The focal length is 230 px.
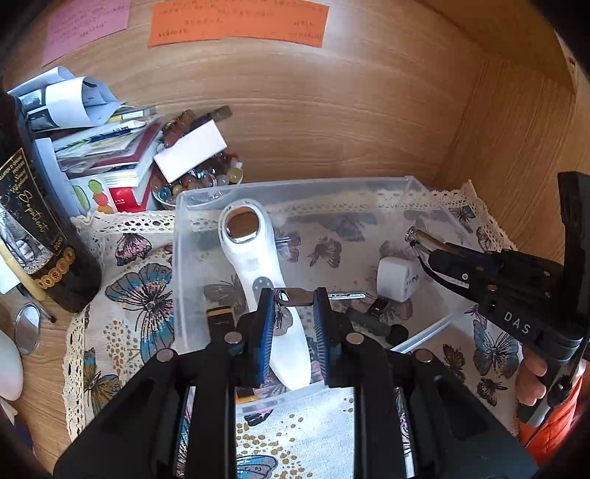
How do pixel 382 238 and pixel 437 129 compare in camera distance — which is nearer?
pixel 382 238

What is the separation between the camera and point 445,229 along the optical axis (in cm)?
20.5

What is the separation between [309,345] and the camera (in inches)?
6.48

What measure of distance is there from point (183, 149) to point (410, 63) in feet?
1.098

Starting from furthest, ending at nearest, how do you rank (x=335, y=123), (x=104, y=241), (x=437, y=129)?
(x=437, y=129) → (x=335, y=123) → (x=104, y=241)

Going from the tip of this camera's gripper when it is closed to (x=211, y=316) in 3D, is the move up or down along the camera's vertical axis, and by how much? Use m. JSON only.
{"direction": "down", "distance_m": 0.026}

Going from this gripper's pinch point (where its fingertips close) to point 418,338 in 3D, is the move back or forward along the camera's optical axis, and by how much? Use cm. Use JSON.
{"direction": "back", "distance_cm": 2.6}

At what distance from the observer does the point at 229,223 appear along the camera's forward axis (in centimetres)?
16.2

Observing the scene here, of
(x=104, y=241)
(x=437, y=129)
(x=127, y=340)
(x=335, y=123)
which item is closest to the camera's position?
(x=127, y=340)

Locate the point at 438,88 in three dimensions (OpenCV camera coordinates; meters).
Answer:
(0.246, -0.255, 0.266)

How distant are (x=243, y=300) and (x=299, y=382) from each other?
3.26 inches

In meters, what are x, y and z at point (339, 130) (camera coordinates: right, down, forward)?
(0.064, -0.157, 0.300)

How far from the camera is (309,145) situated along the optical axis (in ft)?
1.005

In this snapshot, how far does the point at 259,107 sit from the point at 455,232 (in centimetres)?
26.9

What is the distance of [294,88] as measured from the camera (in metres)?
0.241

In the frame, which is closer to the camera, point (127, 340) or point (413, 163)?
point (127, 340)

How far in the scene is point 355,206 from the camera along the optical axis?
28.9 centimetres

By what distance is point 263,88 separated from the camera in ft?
0.760

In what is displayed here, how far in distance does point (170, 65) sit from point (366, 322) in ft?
1.107

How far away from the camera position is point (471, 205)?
328 millimetres

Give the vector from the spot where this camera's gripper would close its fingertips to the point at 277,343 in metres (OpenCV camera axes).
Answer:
(-0.012, 0.037, 0.011)

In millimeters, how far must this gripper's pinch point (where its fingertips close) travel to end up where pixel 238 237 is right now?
60

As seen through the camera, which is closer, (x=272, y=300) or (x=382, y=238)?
(x=272, y=300)

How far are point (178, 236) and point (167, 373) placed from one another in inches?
3.72

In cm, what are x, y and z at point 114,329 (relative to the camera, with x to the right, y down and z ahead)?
(-15.3, 7.8, 13.5)

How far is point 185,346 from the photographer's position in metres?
0.086

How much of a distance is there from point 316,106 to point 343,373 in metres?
0.299
